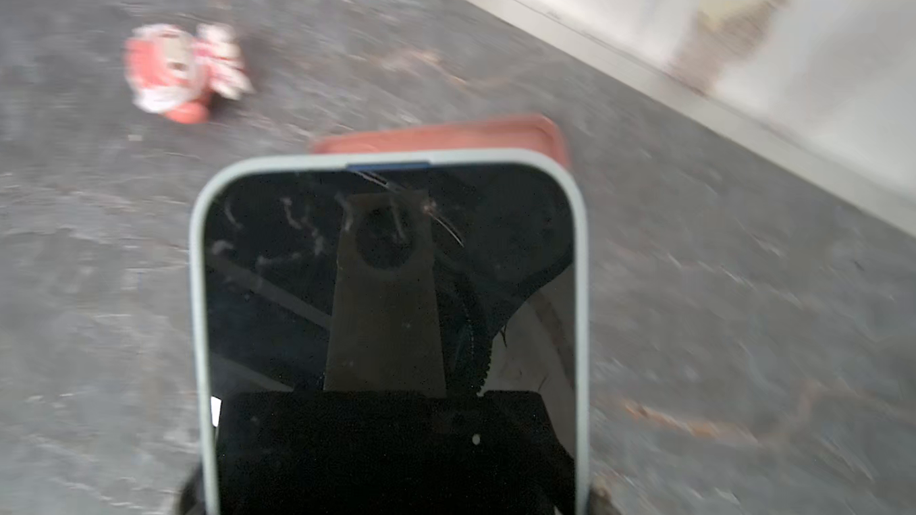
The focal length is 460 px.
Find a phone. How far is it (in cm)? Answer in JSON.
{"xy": [390, 277], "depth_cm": 8.6}
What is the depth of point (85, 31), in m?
0.30
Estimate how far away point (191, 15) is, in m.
0.30
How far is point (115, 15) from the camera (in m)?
0.30
